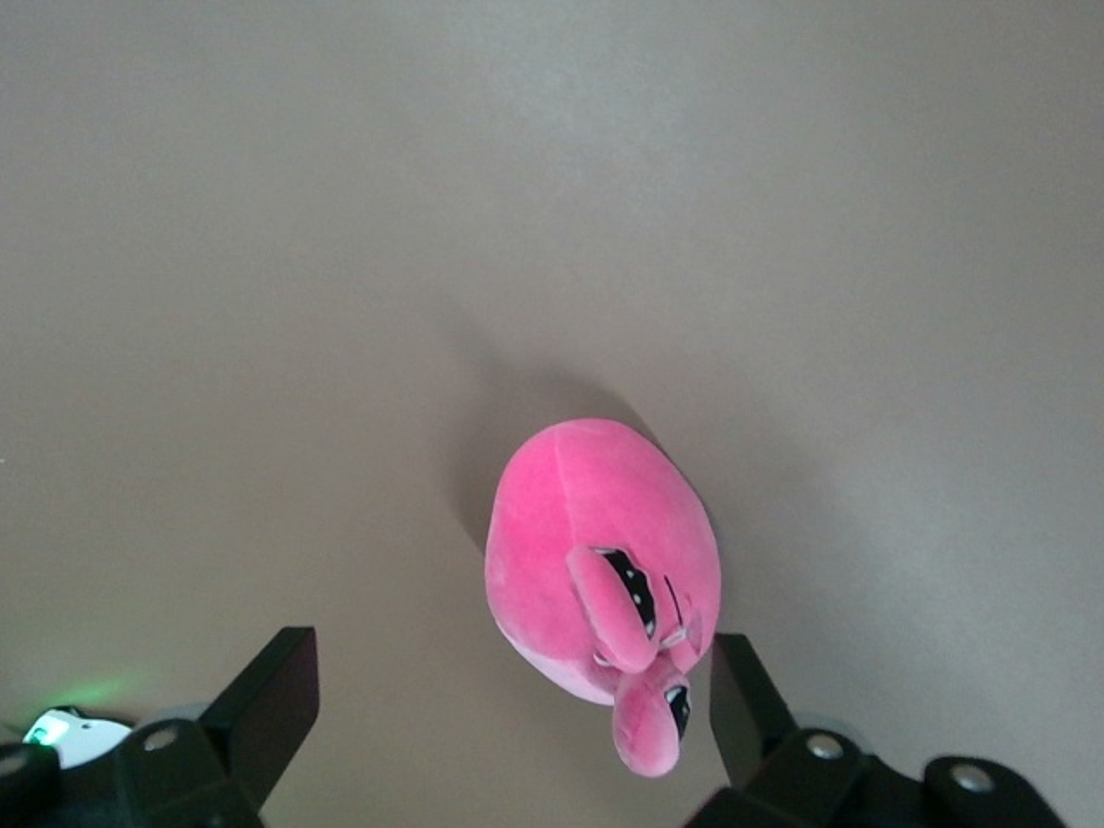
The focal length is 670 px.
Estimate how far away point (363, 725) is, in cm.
56.2
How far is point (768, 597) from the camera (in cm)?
48.2
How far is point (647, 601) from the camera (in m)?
0.334
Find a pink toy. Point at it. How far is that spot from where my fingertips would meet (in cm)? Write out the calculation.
Where the fingertips would meet: at (514, 674), depth ~ 16.4 cm
Pink toy: at (604, 568), depth ~ 31.8 cm
Forward = object depth - fingertip depth = 31.8 - 16.4 = 15.4 cm
Right of the fingertips ~ 3.3 cm
Down from the fingertips ~ 0.8 cm
Straight-line distance = sqrt(forward**2 + right**2 + down**2) = sqrt(15.4**2 + 3.3**2 + 0.8**2) = 15.8 cm
